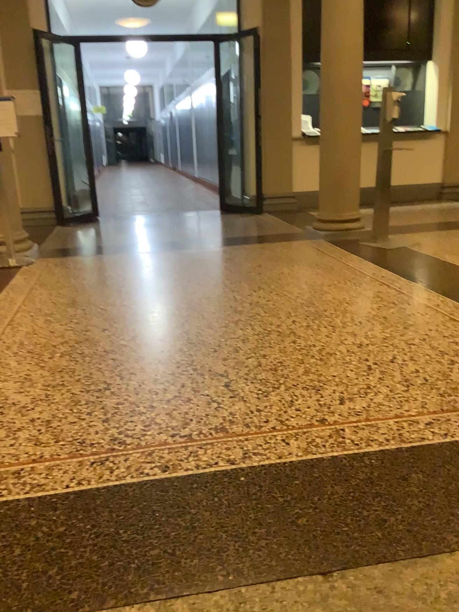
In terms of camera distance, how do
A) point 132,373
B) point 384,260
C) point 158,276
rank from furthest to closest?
1. point 384,260
2. point 158,276
3. point 132,373

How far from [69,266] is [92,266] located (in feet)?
0.69

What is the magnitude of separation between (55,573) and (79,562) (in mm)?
56

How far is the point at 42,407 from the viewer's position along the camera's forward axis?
213 cm

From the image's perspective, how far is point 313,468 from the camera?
168 cm

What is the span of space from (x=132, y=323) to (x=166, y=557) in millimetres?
1889

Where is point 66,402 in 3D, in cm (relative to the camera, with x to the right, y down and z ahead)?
(-63, 38, 216)

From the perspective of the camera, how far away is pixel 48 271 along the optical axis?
4.48 m

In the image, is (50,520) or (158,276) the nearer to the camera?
(50,520)

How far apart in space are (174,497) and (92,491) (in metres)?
0.24

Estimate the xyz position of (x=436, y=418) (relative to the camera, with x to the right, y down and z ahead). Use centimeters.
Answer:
(72, 39, 195)

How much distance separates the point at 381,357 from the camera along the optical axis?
8.17 feet

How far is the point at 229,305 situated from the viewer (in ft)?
11.1

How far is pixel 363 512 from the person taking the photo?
4.79 feet

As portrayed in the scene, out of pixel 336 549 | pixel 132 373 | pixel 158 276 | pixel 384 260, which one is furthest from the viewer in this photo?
pixel 384 260

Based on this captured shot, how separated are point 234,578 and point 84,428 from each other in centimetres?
88

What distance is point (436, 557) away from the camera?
1300mm

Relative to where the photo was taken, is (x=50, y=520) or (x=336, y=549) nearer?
(x=336, y=549)

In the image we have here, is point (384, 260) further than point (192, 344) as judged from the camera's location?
Yes

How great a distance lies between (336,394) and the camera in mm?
2147

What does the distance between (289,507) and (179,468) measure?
38 cm

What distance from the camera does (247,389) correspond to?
223 centimetres

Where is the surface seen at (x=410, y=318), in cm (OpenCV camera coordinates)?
(98, 7, 303)
